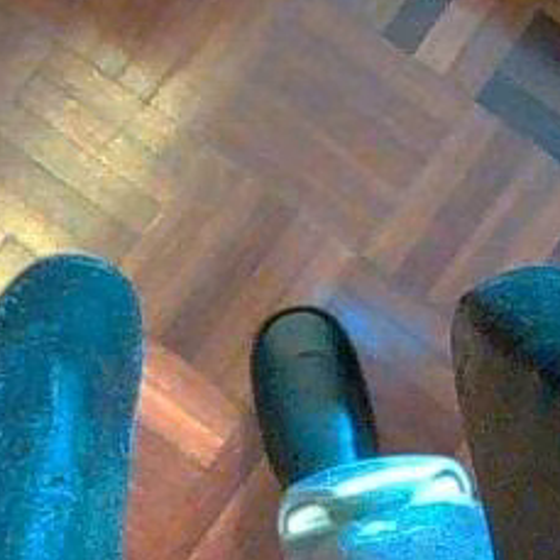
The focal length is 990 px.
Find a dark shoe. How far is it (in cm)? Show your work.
Pixel: (309, 390)
Endpoints: (254, 407), (360, 375)
Span in pixels = √((360 - 254)² + (407 - 375)²) = 111 px
Actual span ≈ 7.2 cm
Depth = focal length · actual span / span in pixels = 990 · 7.2 / 111 = 64.2 cm
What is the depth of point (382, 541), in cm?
24.8
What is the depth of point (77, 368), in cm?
7.7
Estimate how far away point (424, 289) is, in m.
0.658
